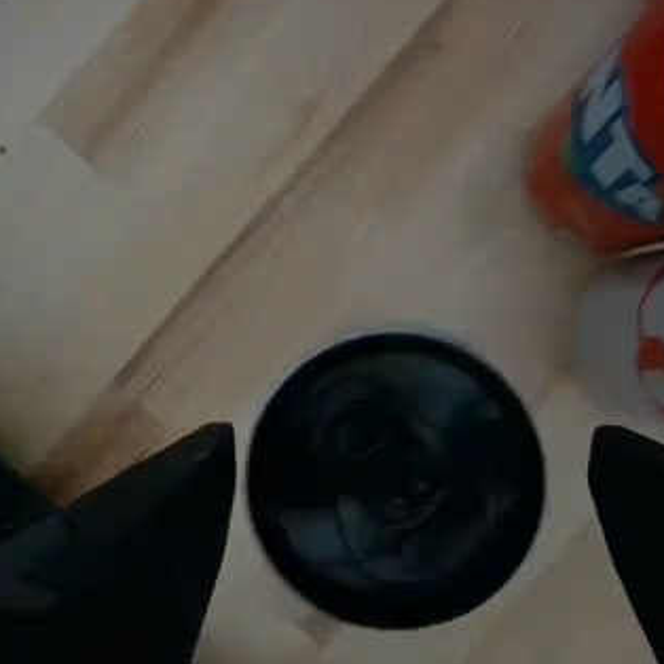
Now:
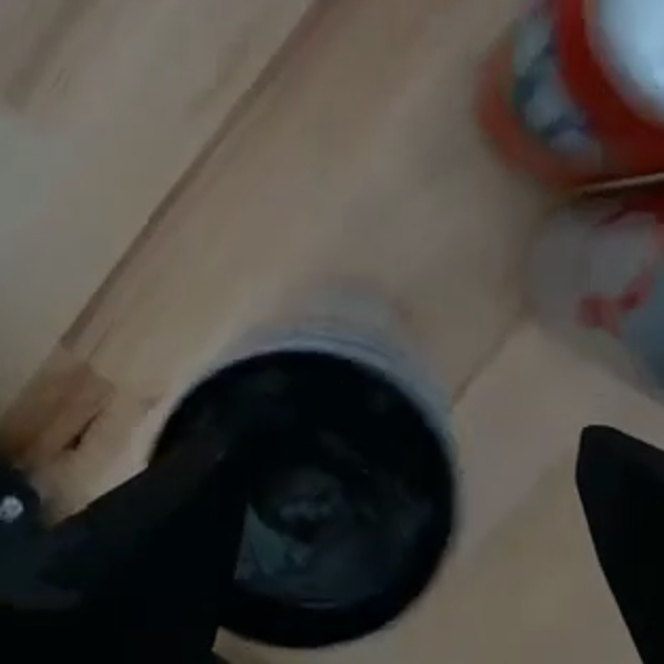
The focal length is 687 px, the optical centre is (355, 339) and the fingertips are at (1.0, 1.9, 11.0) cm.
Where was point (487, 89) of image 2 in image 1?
[539, 158]
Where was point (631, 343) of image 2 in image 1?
out of view
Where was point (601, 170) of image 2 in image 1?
[654, 228]
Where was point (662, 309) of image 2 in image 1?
out of view
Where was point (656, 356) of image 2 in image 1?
out of view
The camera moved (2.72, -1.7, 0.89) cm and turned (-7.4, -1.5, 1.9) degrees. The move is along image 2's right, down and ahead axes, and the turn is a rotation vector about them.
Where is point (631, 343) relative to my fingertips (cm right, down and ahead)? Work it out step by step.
In image 1: out of view, so can't triangulate
Depth: about 16.7 cm
Right of the camera = (x - centre x) * depth / focal length = (631 - 355) * 16.7 / 687 = 6.7 cm
Down from the camera = (y - centre y) * depth / focal length = (343 - 339) * 16.7 / 687 = 0.1 cm
Offset = (right, down, depth) - fingertips = (6.7, 0.1, 16.7) - (1.0, 1.9, 11.0) = (5.7, -1.8, 5.7) cm
Would closing now pinch that exact spot? no
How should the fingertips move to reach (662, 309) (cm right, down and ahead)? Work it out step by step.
In image 1: out of view, so can't triangulate
Depth: about 15.7 cm
Right of the camera = (x - centre x) * depth / focal length = (662 - 355) * 15.7 / 687 = 7.0 cm
Down from the camera = (y - centre y) * depth / focal length = (309 - 339) * 15.7 / 687 = -0.7 cm
Offset = (right, down, depth) - fingertips = (7.0, -0.7, 15.7) - (1.0, 1.9, 11.0) = (6.0, -2.6, 4.7) cm
Would closing now pinch that exact spot? no
